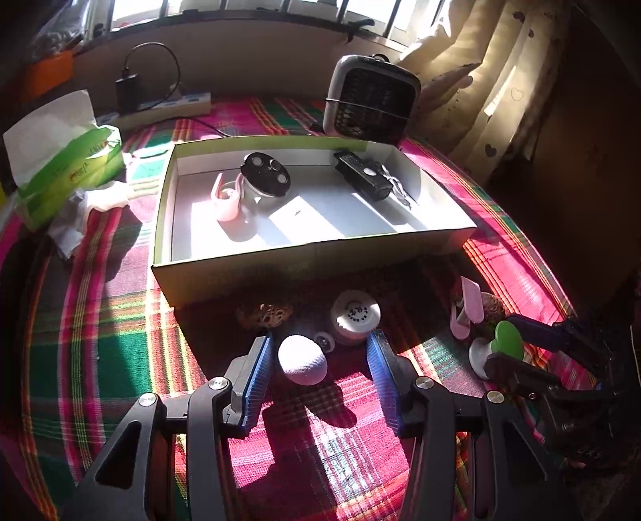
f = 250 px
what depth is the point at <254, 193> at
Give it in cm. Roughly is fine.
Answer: Somewhere near 20 cm.
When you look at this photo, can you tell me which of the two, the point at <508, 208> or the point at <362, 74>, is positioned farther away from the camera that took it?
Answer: I think the point at <508, 208>.
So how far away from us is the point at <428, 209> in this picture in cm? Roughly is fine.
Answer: Close to 23 cm.
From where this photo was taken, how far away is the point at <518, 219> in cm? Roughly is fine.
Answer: The point at <518, 219> sits about 74 cm away.
